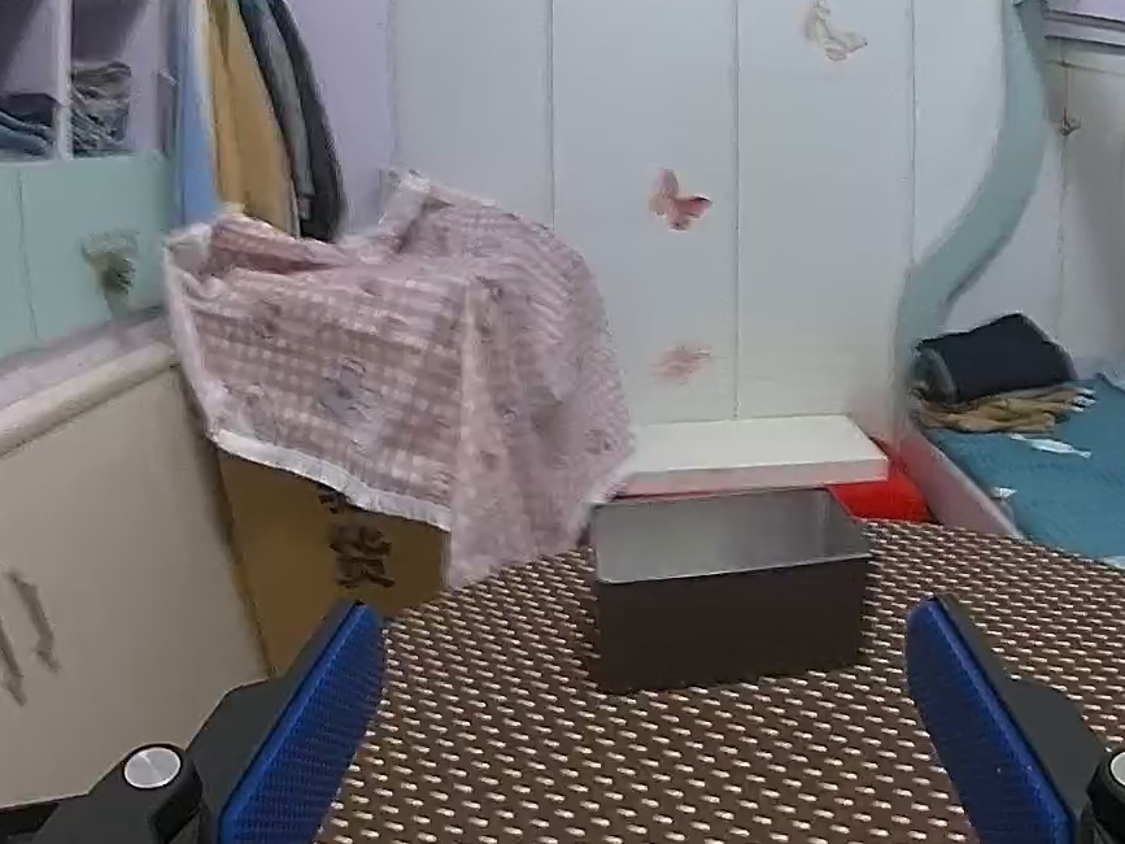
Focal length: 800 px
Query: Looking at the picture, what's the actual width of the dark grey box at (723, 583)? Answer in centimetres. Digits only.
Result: 13.8
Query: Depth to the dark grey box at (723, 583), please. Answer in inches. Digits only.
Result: 15.2
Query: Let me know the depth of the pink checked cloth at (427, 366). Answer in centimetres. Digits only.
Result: 100.2
